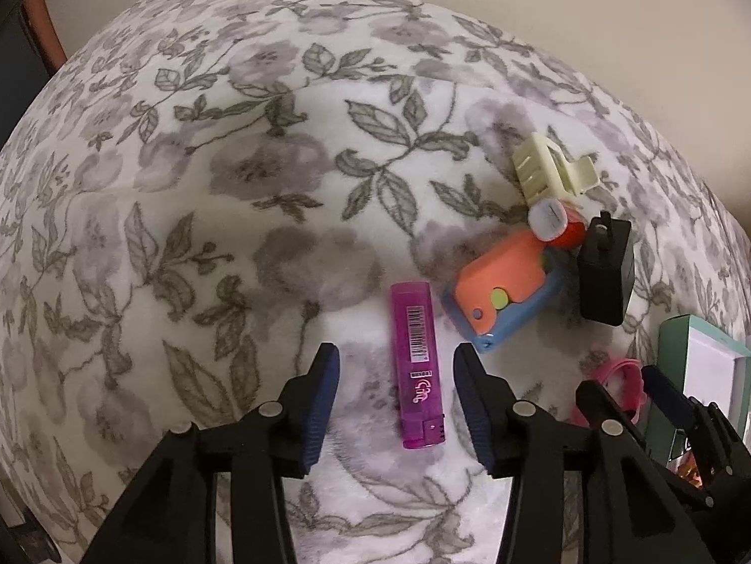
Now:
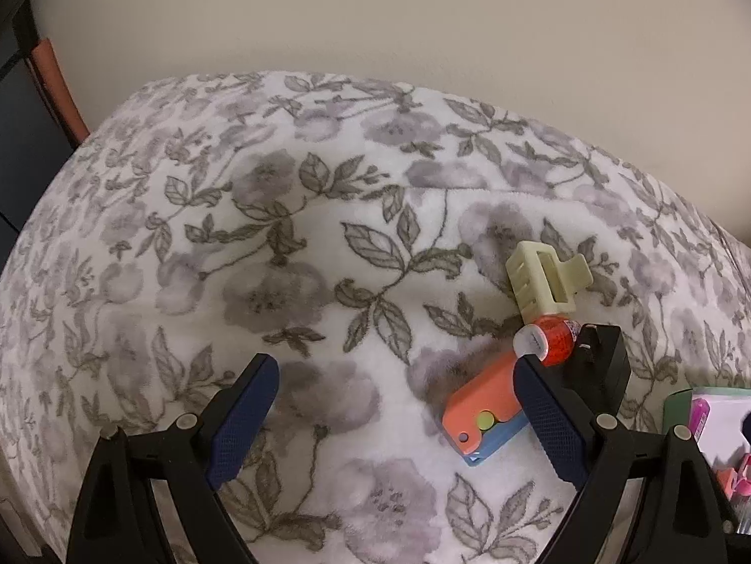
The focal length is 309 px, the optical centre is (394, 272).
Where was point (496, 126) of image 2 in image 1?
[503, 45]
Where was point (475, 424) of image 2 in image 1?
[489, 300]
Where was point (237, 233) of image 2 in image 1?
[231, 109]
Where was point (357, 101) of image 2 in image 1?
[366, 7]
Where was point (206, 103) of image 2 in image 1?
[205, 7]
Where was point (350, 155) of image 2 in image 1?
[357, 47]
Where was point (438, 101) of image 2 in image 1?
[447, 16]
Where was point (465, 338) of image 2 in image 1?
[472, 217]
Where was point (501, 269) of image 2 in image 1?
[507, 160]
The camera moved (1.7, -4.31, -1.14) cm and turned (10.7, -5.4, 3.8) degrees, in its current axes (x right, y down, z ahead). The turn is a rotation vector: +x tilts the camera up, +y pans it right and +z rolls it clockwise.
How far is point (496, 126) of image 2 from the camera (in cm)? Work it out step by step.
Same point in image 1: (503, 45)
Lens distortion: too large to triangulate
Estimated depth ≈ 28.0 cm
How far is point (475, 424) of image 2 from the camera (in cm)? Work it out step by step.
Same point in image 1: (489, 300)
Lens distortion: too large to triangulate
Estimated depth ≈ 14.1 cm
